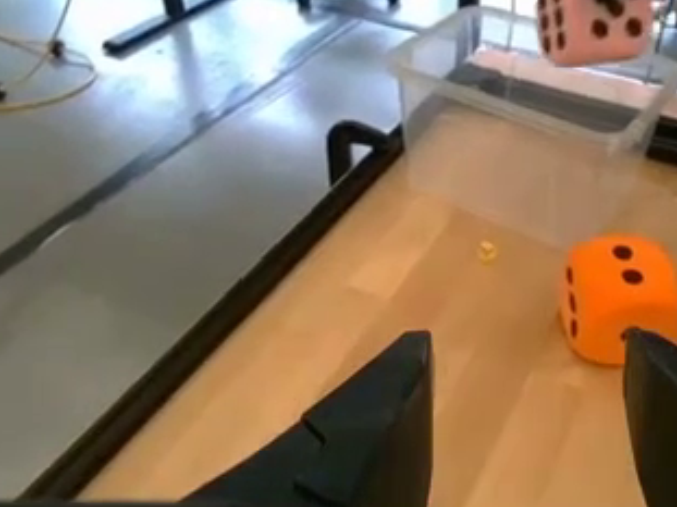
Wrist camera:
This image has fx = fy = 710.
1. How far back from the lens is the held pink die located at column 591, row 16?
around 54.1 cm
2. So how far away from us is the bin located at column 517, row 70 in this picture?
around 76.4 cm
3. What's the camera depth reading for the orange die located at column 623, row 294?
around 50.4 cm
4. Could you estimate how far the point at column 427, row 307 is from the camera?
around 61.1 cm
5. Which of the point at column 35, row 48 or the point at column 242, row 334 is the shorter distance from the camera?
the point at column 242, row 334
